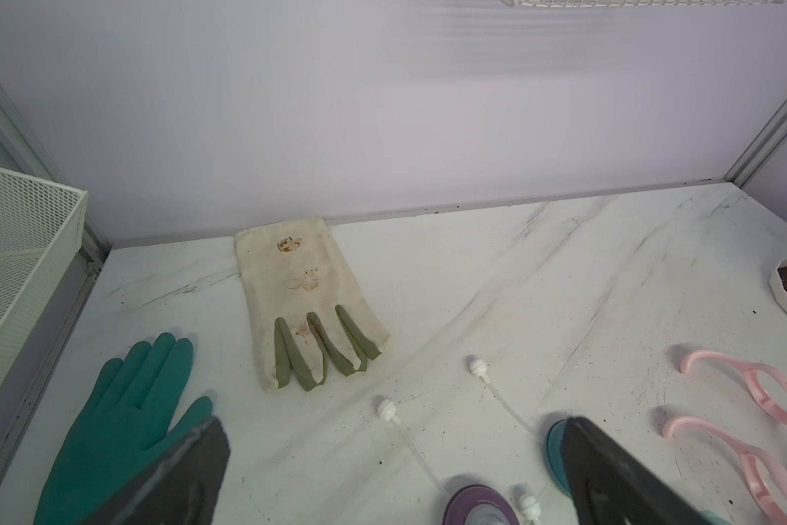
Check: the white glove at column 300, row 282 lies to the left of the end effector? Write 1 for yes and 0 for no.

1

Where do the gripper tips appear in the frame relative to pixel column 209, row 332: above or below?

below

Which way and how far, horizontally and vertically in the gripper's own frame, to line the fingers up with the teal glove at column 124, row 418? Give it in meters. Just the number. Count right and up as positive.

-0.257, -0.190

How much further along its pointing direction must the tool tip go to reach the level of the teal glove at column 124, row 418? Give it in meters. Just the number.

0.151

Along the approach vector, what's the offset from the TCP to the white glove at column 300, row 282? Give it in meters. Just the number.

0.314

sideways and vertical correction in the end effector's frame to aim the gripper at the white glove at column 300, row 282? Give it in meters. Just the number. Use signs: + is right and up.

-0.130, -0.154

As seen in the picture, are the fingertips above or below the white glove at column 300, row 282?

below

